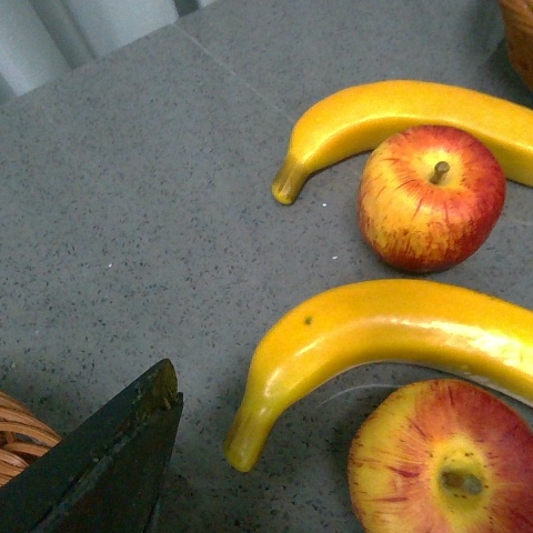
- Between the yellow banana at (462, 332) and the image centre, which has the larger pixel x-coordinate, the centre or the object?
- the object
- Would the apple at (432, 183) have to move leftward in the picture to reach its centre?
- yes
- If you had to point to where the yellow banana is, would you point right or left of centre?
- right
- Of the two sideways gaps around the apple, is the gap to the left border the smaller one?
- no
